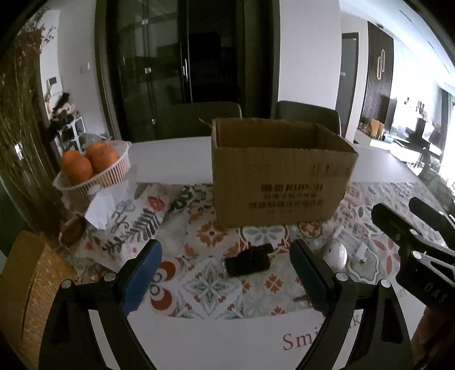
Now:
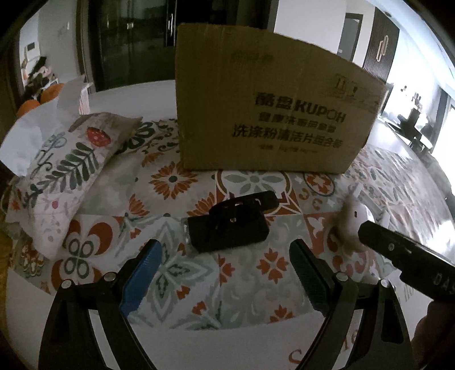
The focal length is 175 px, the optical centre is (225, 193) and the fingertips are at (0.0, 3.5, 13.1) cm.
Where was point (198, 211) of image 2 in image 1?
[229, 254]
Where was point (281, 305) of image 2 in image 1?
[278, 306]
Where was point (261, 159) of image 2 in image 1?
[268, 219]
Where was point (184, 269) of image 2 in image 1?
[222, 286]
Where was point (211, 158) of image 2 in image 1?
[236, 221]
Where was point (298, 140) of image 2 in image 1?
[290, 205]
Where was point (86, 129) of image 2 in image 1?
[147, 197]
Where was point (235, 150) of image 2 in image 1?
[250, 215]
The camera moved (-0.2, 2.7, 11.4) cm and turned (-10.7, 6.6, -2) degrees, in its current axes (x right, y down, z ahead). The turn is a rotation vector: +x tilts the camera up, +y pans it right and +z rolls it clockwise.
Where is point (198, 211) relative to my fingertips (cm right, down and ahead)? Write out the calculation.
Match in image 1: (229, 254)
Lens distortion: small
Without the rotation = (229, 254) rotated by (10.7, -6.6, 2) degrees = (208, 219)
Shift in x = 208 - 198 = 10 px
Pixels from centre = 208 - 225 = -17 px
Depth = (focal length × move right - pixels from centre × move ahead) / shift = (175 × (-0.2) - (-17) × 11.4) / 10 = (-35 - (-193.8)) / 10 = 158.8 / 10 = 15.9 cm
Right of the camera = (x - centre x) × depth / focal length = (198 - 225) × 15.9 / 175 = -2.5 cm
Down from the camera = (y - centre y) × depth / focal length = (211 - 193) × 15.9 / 175 = 1.6 cm
From the fingertips = (right, down, depth) - fingertips = (-2.5, 1.6, 15.9) - (0.0, 3.5, 13.1) = (-2.5, -1.9, 2.8) cm
Between the fingers? no
